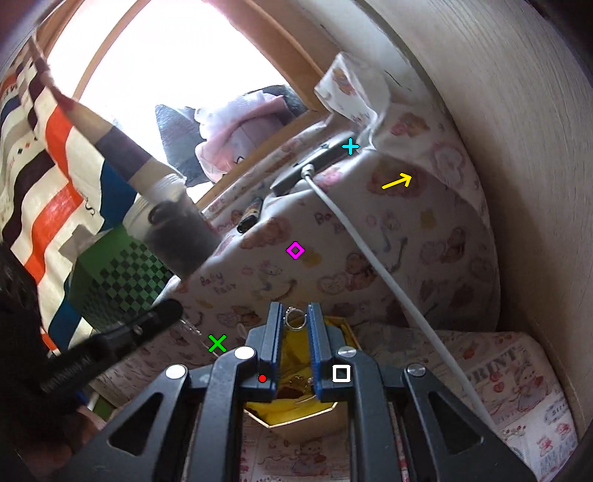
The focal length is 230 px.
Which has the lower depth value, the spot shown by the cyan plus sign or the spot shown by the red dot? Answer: The spot shown by the red dot
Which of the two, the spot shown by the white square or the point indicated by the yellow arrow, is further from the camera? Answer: The point indicated by the yellow arrow
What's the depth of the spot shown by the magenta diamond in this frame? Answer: Approximately 7.4 in
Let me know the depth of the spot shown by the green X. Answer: Approximately 10.8 in
